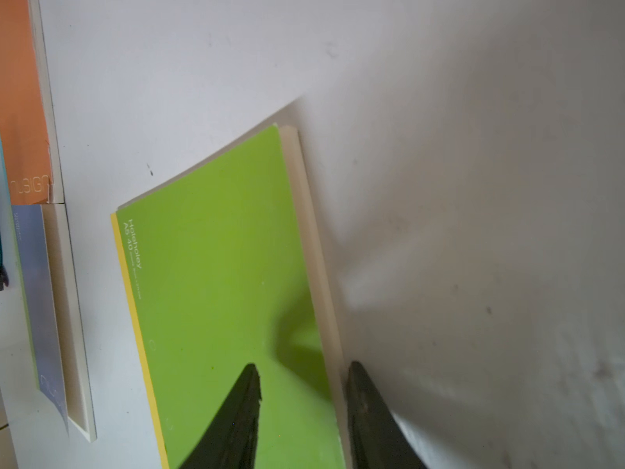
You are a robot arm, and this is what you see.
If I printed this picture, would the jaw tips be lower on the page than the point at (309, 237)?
Yes.
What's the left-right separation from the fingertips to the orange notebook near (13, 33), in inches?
Left 9.8 inches.
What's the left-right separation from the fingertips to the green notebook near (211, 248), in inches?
Left 1.5 inches.
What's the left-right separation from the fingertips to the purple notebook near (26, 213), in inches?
Left 10.5 inches.
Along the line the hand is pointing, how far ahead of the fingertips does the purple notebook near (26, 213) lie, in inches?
6.8 inches.
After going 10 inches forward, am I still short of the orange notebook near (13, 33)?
No.
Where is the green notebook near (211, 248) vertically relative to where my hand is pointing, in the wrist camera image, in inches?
Up 1.2 inches.
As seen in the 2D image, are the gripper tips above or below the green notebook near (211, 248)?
Below.
